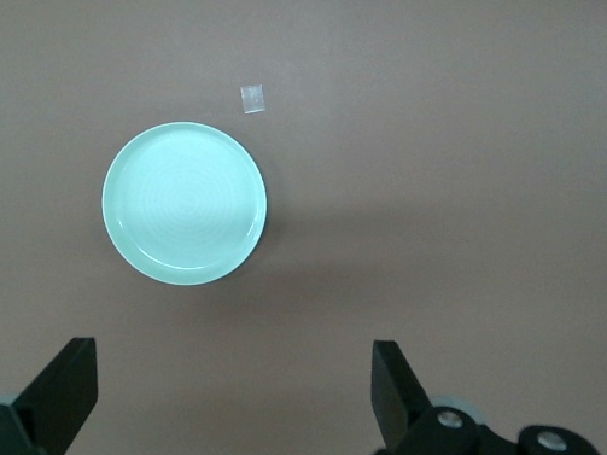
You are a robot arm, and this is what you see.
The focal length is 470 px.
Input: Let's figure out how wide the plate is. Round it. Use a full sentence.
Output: The width of the plate is 18 cm.
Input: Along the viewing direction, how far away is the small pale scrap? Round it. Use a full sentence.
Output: The small pale scrap is at a depth of 53 cm.
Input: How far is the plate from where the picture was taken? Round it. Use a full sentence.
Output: The estimated depth of the plate from the camera is 53 cm.
